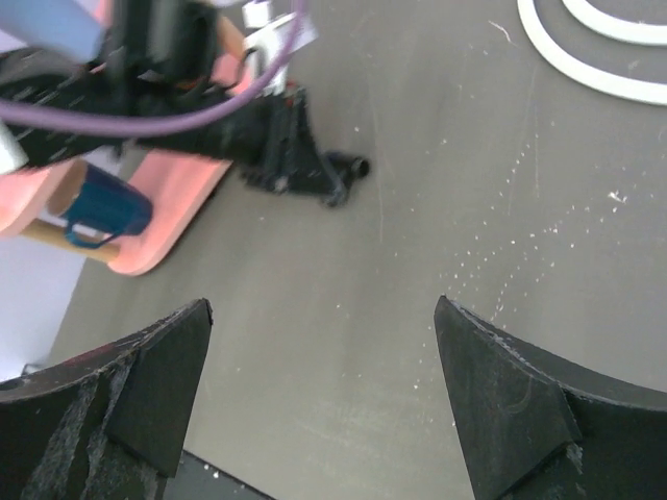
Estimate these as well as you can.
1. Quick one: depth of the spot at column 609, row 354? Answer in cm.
28.6 centimeters
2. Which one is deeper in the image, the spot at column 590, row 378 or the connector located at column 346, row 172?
The connector located at column 346, row 172
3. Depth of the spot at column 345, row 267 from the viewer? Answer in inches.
16.8 inches
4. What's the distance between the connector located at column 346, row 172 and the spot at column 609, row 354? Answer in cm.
28.5 centimeters
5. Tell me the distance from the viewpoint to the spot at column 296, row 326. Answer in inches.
17.2 inches
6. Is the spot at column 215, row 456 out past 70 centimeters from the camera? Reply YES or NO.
NO
